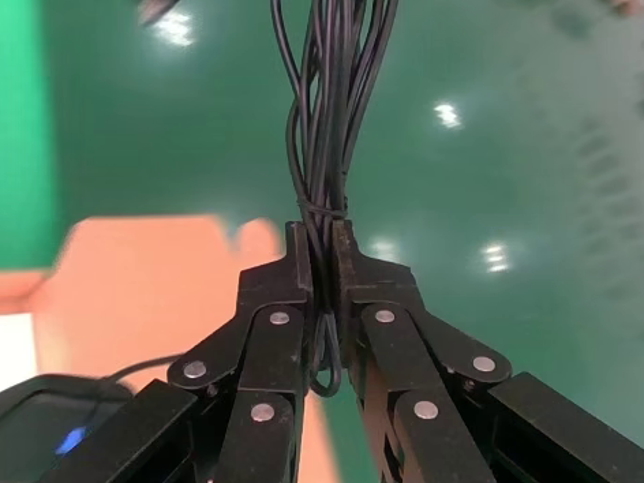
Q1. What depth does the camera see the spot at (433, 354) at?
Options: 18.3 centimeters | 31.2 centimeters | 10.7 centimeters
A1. 10.7 centimeters

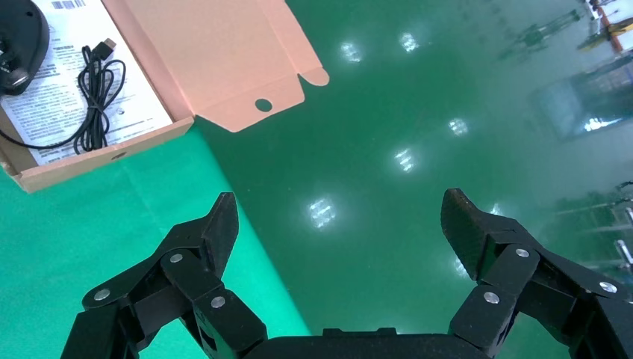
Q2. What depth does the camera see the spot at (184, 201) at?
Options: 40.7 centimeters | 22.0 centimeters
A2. 40.7 centimeters

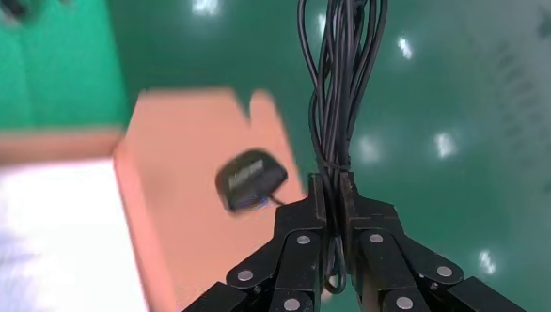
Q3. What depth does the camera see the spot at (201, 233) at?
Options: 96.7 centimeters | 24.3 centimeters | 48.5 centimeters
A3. 48.5 centimeters

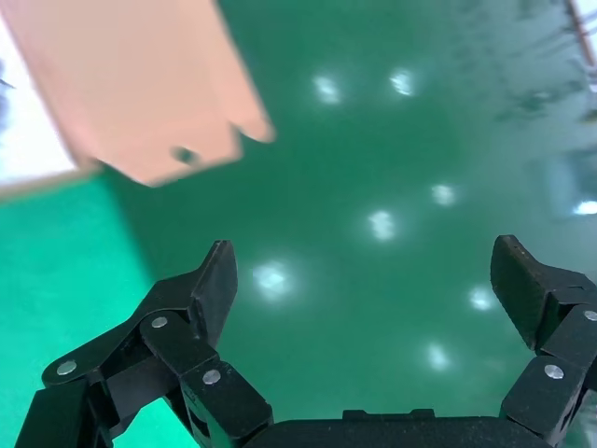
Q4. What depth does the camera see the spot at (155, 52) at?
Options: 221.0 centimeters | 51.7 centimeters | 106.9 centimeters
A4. 51.7 centimeters

